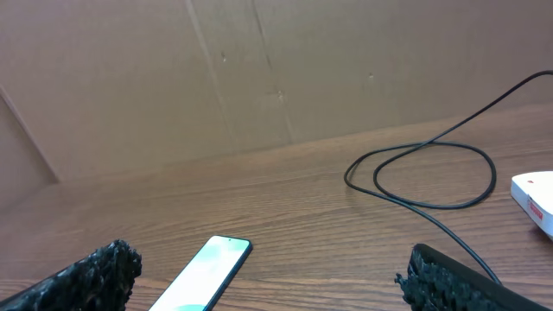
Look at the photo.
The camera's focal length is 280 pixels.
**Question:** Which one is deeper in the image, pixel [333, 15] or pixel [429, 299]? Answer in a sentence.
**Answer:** That's pixel [333, 15].

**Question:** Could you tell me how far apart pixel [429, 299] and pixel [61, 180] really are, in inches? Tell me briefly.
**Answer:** roughly 45.0 inches

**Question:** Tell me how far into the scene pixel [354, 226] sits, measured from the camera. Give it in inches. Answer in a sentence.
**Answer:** The camera is 14.3 inches from pixel [354, 226].

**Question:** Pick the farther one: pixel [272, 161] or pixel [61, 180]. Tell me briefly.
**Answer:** Pixel [61, 180], by depth.

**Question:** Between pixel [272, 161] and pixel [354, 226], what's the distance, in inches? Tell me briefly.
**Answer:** 10.9 inches or so.

